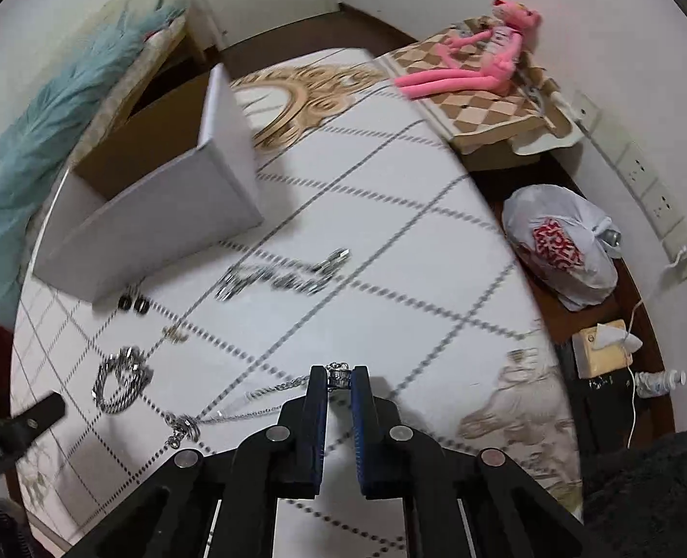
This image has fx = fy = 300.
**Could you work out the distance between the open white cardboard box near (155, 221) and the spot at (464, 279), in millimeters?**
174

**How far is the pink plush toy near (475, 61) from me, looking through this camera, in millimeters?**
588

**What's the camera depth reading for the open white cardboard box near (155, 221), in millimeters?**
148

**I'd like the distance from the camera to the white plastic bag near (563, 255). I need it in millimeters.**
409

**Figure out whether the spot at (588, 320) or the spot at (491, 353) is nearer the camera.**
spot at (491, 353)

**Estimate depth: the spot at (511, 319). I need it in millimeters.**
130

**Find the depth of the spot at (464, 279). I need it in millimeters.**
143

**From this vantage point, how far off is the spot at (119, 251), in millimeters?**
155

